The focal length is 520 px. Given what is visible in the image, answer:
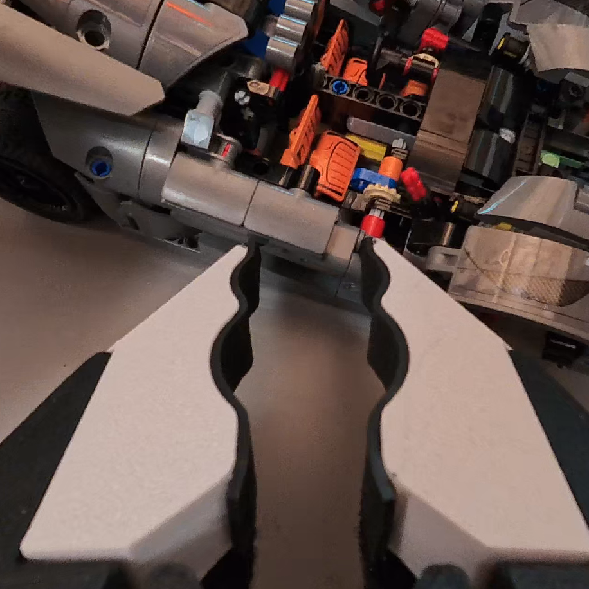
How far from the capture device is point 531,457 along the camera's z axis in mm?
72

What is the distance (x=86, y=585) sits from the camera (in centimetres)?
5.9

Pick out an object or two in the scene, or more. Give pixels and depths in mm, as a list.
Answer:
- car [362, 110]: 169 mm

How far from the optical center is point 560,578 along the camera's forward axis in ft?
0.190

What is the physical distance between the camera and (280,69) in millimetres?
153

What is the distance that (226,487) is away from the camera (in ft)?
0.229

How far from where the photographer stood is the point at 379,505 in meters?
0.071

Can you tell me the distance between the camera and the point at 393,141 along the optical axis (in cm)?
16.7
